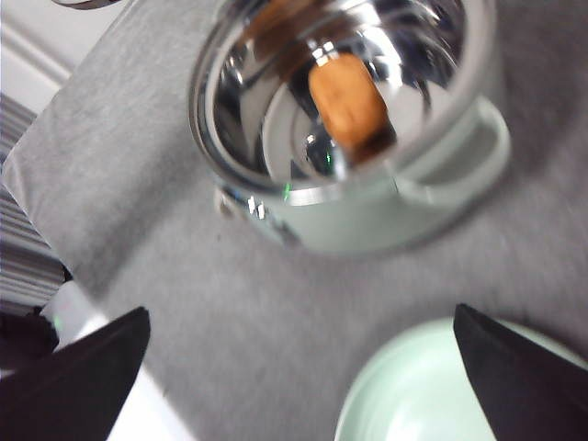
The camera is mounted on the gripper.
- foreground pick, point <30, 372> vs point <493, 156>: point <30, 372>
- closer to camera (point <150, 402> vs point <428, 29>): point <428, 29>
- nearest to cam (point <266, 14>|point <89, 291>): point <266, 14>
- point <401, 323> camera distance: 0.342 m
